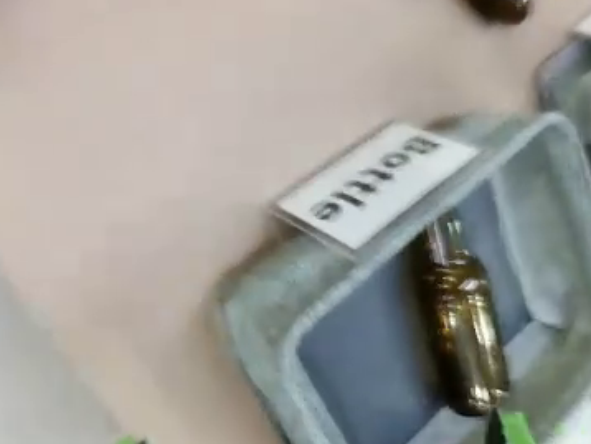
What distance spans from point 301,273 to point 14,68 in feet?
0.637

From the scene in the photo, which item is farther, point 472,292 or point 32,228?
point 472,292

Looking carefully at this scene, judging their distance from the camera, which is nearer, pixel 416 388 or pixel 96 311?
pixel 96 311

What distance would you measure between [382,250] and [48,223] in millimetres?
181

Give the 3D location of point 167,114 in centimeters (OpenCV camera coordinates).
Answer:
(-7.3, -6.3, 33.8)

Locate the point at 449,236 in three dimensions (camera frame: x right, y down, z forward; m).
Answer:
(0.111, 0.010, 0.423)

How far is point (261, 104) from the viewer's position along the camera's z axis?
36.6 centimetres

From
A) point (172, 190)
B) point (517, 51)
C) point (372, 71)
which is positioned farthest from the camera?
point (517, 51)

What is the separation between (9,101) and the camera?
294mm

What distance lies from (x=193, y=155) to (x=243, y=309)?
95 millimetres

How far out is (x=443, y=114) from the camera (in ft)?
1.430

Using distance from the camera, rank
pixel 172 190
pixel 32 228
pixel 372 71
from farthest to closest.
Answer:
pixel 372 71 > pixel 172 190 > pixel 32 228

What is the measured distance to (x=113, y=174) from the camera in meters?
0.325

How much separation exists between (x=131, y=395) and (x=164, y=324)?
0.048 m

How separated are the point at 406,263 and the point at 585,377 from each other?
0.619 ft

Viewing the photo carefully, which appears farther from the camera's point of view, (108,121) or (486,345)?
(486,345)

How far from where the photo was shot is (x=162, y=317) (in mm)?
343

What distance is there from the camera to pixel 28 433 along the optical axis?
1.095m

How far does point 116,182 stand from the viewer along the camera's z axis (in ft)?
1.070

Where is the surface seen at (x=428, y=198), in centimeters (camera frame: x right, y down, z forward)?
(7.5, -1.4, 33.4)

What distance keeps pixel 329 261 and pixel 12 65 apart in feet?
0.670

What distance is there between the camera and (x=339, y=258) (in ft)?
1.049

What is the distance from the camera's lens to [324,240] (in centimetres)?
33.8
